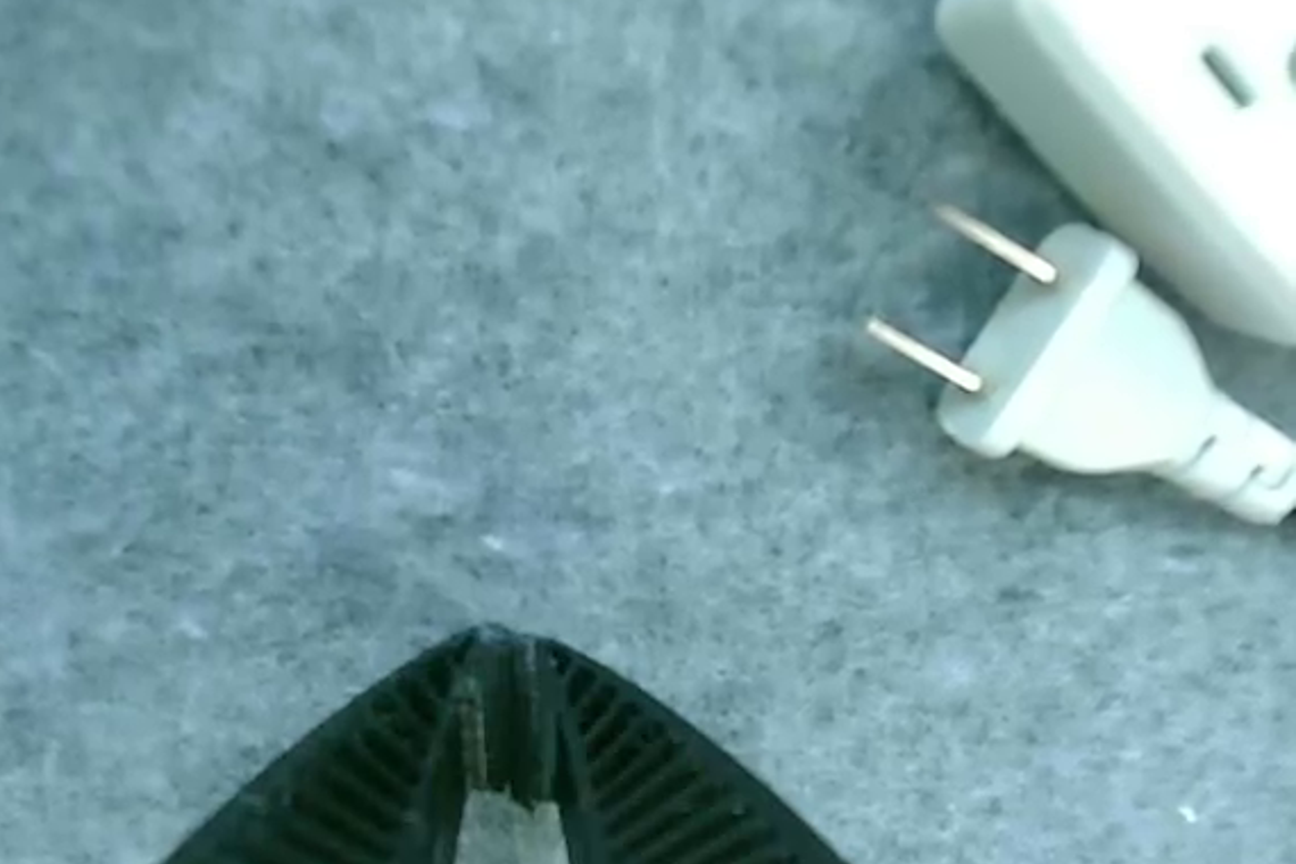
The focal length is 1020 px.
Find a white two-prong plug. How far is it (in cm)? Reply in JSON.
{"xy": [1085, 378], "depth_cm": 10.2}
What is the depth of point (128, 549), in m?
0.116
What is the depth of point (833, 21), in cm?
10.4
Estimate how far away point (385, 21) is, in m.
0.102
